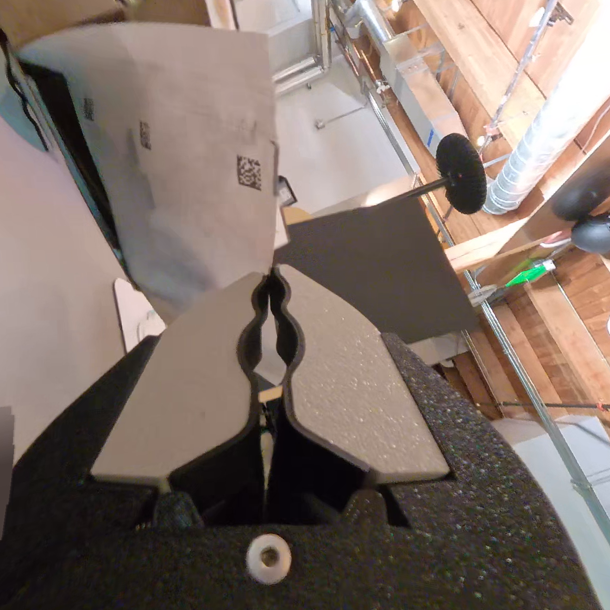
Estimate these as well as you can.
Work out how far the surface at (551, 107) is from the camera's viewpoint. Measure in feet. 7
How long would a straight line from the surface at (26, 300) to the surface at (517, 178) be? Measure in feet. 10
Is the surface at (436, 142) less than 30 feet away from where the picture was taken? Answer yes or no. Yes
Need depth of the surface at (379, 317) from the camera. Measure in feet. 2
